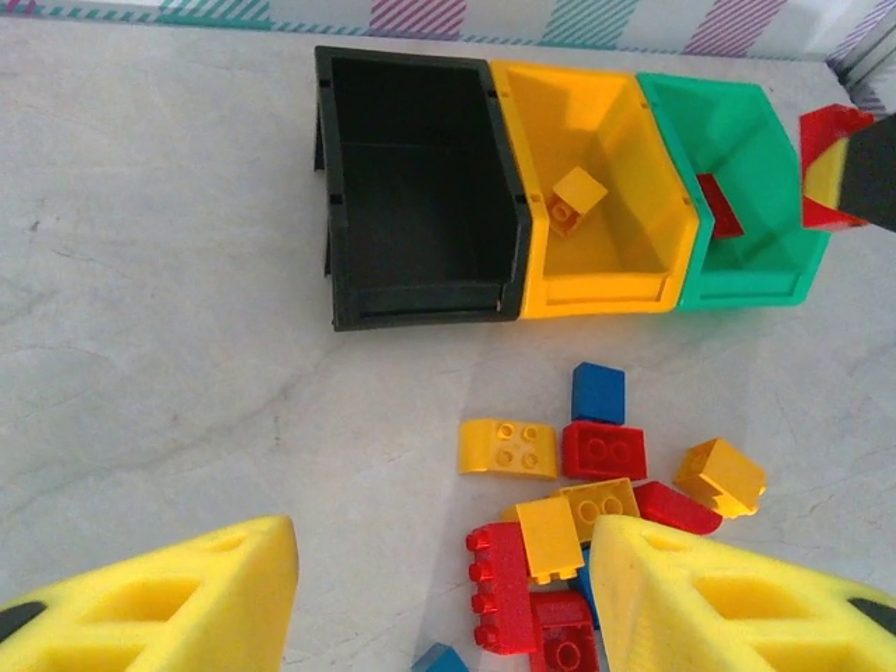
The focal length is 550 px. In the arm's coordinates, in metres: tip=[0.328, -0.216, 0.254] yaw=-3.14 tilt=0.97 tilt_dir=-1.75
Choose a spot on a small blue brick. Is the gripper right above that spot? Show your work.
Small blue brick: pixel (598, 385)
Where the gripper would land: (331, 604)
Offset right in the picture ≈ 0.163 m
Offset up in the picture ≈ 0.133 m
Picture right, in the arm's axes = (cos(yaw), sin(yaw)) = (cos(-3.14), sin(-3.14)) = (-1.000, -0.002)
Picture up, in the arm's axes = (-sin(yaw), cos(yaw)) = (0.002, -1.000)
Move = offset right × picture right + offset up × picture up = 0.163 × (-1.000, -0.002) + 0.133 × (0.002, -1.000) = (-0.163, -0.133) m
Goal = tip + move = (0.328, -0.216) + (-0.163, -0.133) = (0.165, -0.349) m
Length of the move = √((-0.163)² + (-0.133)²) = 0.210 m
Lined up (within 0.02 m)? 0.210 ≥ 0.02, so no
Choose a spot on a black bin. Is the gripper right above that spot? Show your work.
Black bin: pixel (430, 220)
Where the gripper would land: (331, 604)
Offset right in the picture ≈ 0.048 m
Offset up in the picture ≈ 0.257 m
Picture right, in the arm's axes = (cos(yaw), sin(yaw)) = (cos(-3.14), sin(-3.14)) = (-1.000, -0.002)
Picture up, in the arm's axes = (-sin(yaw), cos(yaw)) = (0.002, -1.000)
Move = offset right × picture right + offset up × picture up = 0.048 × (-1.000, -0.002) + 0.257 × (0.002, -1.000) = (-0.047, -0.257) m
Goal = tip + move = (0.328, -0.216) + (-0.047, -0.257) = (0.281, -0.473) m
Length of the move = √((-0.047)² + (-0.257)²) = 0.261 m
Lined up (within 0.02 m)? 0.261 ≥ 0.02, so no
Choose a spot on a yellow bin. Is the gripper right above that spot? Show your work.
Yellow bin: pixel (585, 119)
Where the gripper would land: (331, 604)
Offset right in the picture ≈ 0.167 m
Offset up in the picture ≈ 0.351 m
Picture right, in the arm's axes = (cos(yaw), sin(yaw)) = (cos(-3.14), sin(-3.14)) = (-1.000, -0.002)
Picture up, in the arm's axes = (-sin(yaw), cos(yaw)) = (0.002, -1.000)
Move = offset right × picture right + offset up × picture up = 0.167 × (-1.000, -0.002) + 0.351 × (0.002, -1.000) = (-0.166, -0.351) m
Goal = tip + move = (0.328, -0.216) + (-0.166, -0.351) = (0.162, -0.567) m
Length of the move = √((-0.166)² + (-0.351)²) = 0.388 m
Lined up (within 0.02 m)? 0.388 ≥ 0.02, so no
